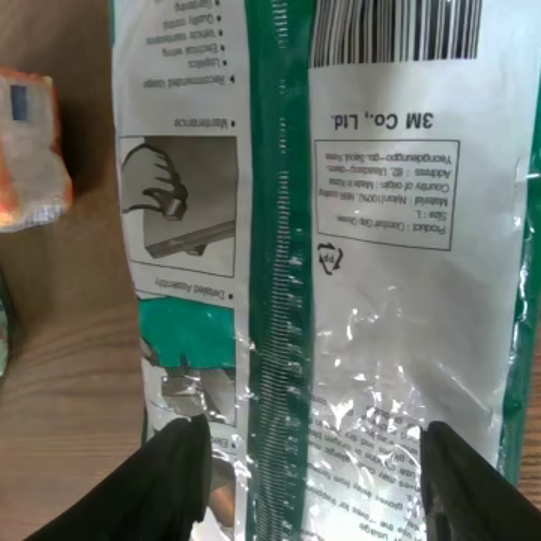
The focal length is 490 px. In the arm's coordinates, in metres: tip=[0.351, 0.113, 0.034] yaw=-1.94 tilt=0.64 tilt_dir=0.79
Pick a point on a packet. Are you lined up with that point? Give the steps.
Packet: at (341, 126)
Going straight down, the gripper lands at: (371, 393)
Error right in the picture ≈ -0.007 m
Error up in the picture ≈ 0.063 m
Picture right, in the arm's axes = (cos(yaw), sin(yaw)) = (cos(-1.94), sin(-1.94)) = (-0.361, -0.933)
Picture up, in the arm's axes = (-sin(yaw), cos(yaw)) = (0.933, -0.361)
Move = error right × picture right + error up × picture up = -0.007 × (-0.361, -0.933) + 0.063 × (0.933, -0.361) = (0.061, -0.016) m
Target = tip + move = (0.351, 0.113) + (0.061, -0.016) = (0.412, 0.097) m
Length of the move = √(0.061² + (-0.016)²) = 0.063 m
Lined up (within 0.02 m)? 0.063 ≥ 0.02, so no
